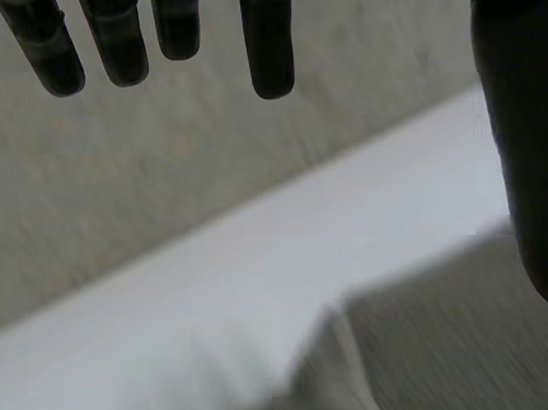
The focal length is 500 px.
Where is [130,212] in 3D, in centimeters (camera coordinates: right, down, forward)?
(-19.0, 1.0, 66.0)

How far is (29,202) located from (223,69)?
0.971 feet

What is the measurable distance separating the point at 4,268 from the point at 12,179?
0.367 feet

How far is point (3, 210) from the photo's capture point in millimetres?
593

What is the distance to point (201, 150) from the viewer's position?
2.235ft

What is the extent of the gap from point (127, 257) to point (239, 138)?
223 millimetres

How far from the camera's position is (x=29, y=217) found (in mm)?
606

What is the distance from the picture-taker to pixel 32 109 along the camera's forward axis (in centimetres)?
58.0

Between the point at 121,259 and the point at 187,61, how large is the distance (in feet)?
0.907

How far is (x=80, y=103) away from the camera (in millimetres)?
600

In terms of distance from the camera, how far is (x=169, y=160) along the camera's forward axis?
665 millimetres

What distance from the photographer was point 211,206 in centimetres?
70.9

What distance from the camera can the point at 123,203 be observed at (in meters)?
0.654

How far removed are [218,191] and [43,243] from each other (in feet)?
0.775

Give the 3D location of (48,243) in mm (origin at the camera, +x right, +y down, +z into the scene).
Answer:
(-283, 48, 624)

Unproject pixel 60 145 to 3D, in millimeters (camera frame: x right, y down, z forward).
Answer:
(-258, -72, 602)

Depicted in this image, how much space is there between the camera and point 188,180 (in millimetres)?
684

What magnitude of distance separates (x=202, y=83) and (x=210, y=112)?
0.039m
